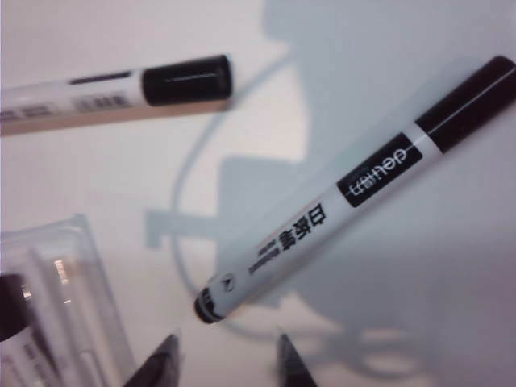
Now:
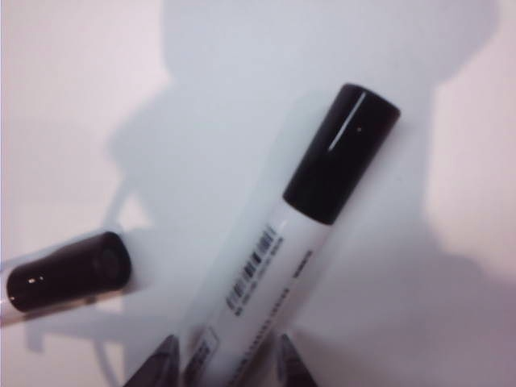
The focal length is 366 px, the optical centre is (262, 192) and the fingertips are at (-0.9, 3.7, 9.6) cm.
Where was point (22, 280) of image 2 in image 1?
[158, 78]
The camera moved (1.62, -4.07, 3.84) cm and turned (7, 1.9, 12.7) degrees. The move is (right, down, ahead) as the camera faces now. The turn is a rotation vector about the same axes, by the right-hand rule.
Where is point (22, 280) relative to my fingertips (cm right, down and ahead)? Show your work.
In image 1: (158, 78)
Lens distortion: small
Corrected for the turn = (158, 78) rotated by (-7, -1.9, -12.7) degrees = (130, 150)
Disparity in y = 150 - 280 = -130 px
Pixels from centre = 150 - 192 = -42 px
Depth = (focal length * move down - pixels from centre * move ahead) / disparity = (366 * (-4.07) - (-42) * 3.84) / (-130) = (-1489.62 - (-161.28)) / (-130) = -1328.34 / (-130) = 10.2 cm
Right of the camera = (x - centre x) * depth / focal length = (22 - 262) * 10.2 / 366 = -6.7 cm
Down from the camera = (y - centre y) * depth / focal length = (280 - 192) * 10.2 / 366 = 2.5 cm
Offset = (right, down, depth) - fingertips = (-6.7, 2.5, 10.2) - (-0.9, 3.7, 9.6) = (-5.8, -1.2, 0.6) cm
If I closed now, would that point be between the fingertips? no
